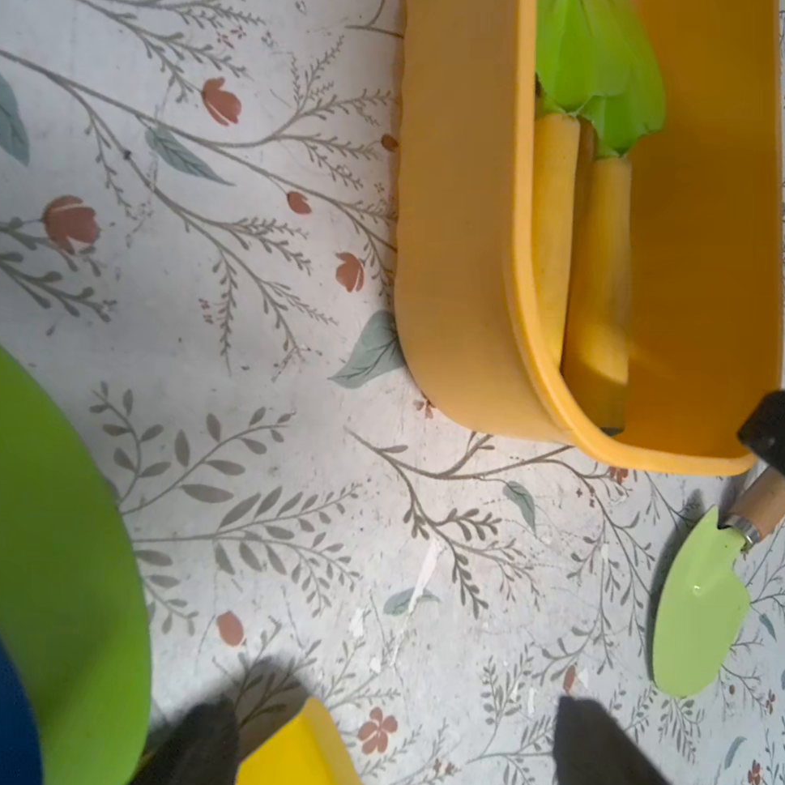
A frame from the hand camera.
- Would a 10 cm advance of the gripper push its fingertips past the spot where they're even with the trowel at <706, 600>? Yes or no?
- No
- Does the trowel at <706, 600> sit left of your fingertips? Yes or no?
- No
